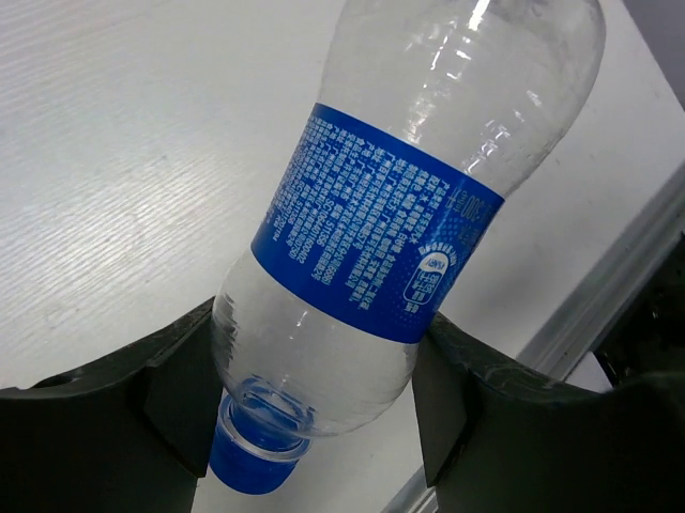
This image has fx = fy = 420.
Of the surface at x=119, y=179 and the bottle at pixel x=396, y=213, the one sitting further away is the surface at x=119, y=179.
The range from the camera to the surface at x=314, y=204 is 96 mm.
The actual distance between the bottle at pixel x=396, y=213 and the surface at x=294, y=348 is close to 40 mm.
